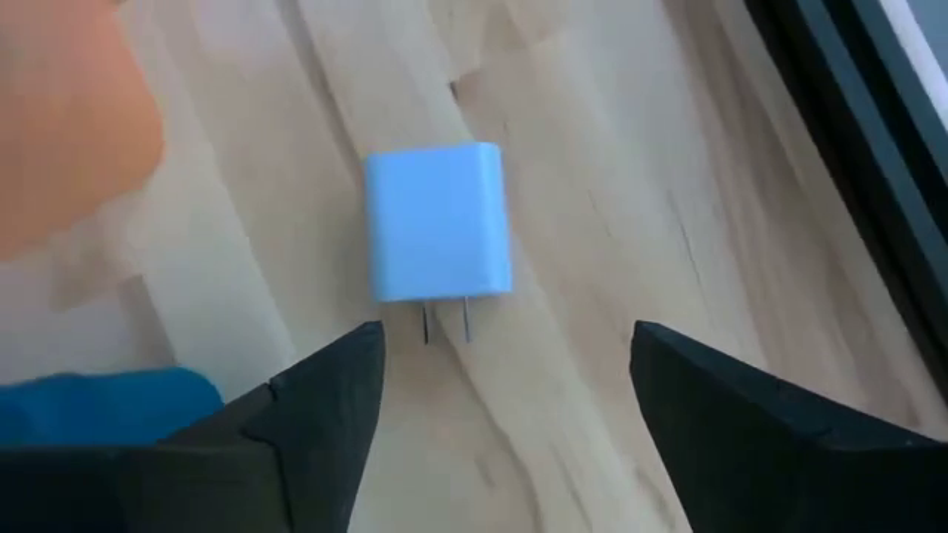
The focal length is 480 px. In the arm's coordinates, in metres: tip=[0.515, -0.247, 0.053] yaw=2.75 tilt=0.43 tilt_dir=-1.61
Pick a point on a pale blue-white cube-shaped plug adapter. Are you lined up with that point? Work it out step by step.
Pale blue-white cube-shaped plug adapter: at (436, 206)
Where the gripper would land: (529, 328)
Offset right in the picture ≈ -0.025 m
Offset up in the picture ≈ 0.037 m
Picture right, in the arm's axes = (cos(yaw), sin(yaw)) = (cos(2.75), sin(2.75)) = (-0.924, 0.382)
Picture up, in the arm's axes = (-sin(yaw), cos(yaw)) = (-0.382, -0.924)
Move = offset right × picture right + offset up × picture up = -0.025 × (-0.924, 0.382) + 0.037 × (-0.382, -0.924) = (0.009, -0.044) m
Target = tip + move = (0.515, -0.247) + (0.009, -0.044) = (0.524, -0.291) m
Length of the move = √(0.009² + (-0.044)²) = 0.045 m
Lined up (within 0.02 m)? 0.045 ≥ 0.02, so no
